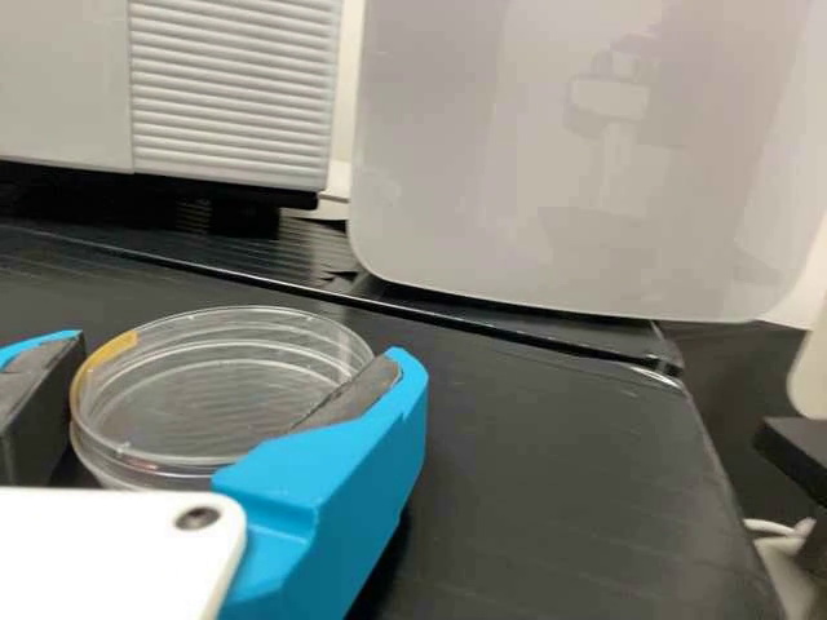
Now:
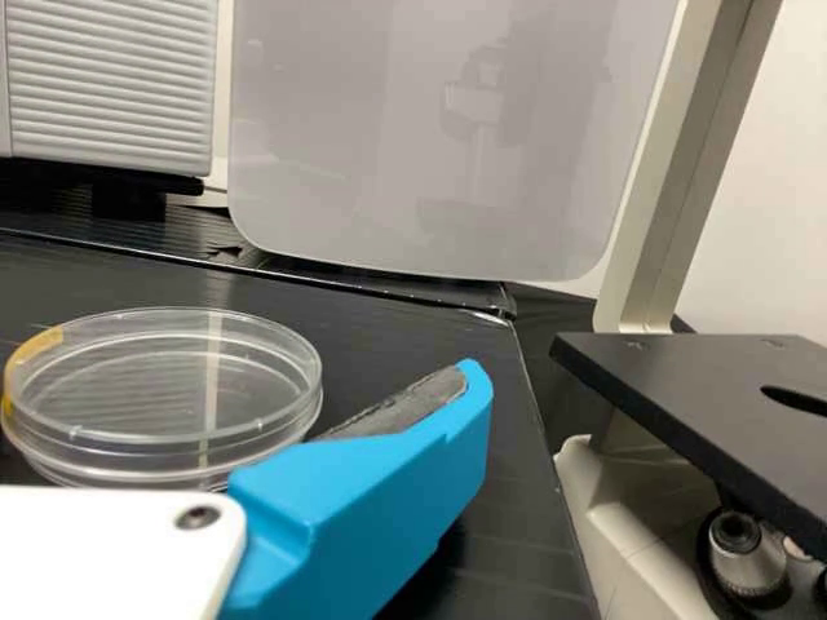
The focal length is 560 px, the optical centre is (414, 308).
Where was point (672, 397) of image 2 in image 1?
out of view
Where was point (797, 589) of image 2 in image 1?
out of view
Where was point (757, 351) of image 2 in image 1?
out of view
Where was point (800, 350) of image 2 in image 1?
out of view
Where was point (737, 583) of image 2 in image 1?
out of view
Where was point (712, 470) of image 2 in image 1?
out of view
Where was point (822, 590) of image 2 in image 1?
out of view
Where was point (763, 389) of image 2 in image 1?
out of view
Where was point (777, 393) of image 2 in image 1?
out of view
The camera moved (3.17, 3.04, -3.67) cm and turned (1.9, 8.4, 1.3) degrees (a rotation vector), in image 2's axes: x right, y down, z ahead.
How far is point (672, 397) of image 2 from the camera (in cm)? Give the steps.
In image 1: out of view, so can't triangulate
Estimated depth ≈ 23.4 cm
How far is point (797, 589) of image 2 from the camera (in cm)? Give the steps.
In image 1: out of view, so can't triangulate
Estimated depth ≈ 22.3 cm
